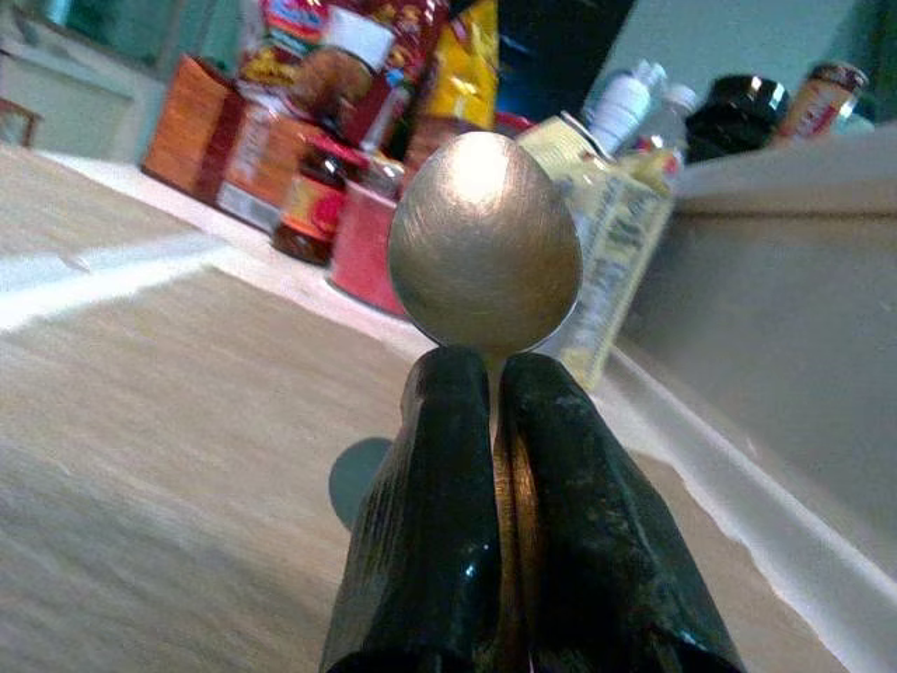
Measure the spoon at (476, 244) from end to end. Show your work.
Actual size ≈ 4.7 cm
Edges: (417, 173), (550, 333)
Size in pixels = √((550 − 417)² + (333 − 173)²) = 208 px
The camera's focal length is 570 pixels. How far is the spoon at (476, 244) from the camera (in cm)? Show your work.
Distance from the camera = focal length × actual size / size in pixels = 570 × 4.7 / 208 = 12.9 cm
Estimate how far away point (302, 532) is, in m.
0.153
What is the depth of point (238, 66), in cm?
55.0
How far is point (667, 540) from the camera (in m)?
0.059
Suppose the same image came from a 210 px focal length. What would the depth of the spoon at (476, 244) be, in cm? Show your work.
Distance from the camera = focal length × actual size / size in pixels = 210 × 4.7 / 208 = 4.7 cm
